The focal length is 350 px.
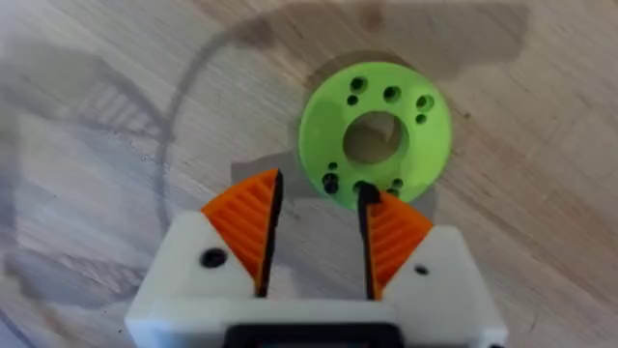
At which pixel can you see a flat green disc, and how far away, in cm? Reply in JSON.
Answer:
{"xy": [376, 135], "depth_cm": 21.7}

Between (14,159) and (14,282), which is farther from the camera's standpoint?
(14,282)

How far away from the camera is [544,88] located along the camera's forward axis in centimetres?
21.1

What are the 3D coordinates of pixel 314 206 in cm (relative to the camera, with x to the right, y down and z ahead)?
(0.1, 2.5, 23.6)

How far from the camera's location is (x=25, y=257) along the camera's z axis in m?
0.248

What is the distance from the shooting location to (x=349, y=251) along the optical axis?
24.8 centimetres

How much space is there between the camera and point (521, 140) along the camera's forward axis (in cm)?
22.1

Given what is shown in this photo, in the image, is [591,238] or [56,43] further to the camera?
[591,238]

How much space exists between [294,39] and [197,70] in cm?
6.0

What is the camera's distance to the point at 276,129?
21.9 cm

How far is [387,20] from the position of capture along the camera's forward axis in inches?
7.81

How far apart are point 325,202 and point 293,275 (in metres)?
0.062

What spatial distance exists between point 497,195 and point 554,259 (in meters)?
0.070

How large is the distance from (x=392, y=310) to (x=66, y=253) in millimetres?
241

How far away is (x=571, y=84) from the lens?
0.210 meters

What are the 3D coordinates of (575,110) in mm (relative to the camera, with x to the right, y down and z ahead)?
(160, -36, 215)

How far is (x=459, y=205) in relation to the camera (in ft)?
0.774

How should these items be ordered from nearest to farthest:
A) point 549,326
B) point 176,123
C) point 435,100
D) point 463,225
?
1. point 435,100
2. point 176,123
3. point 463,225
4. point 549,326
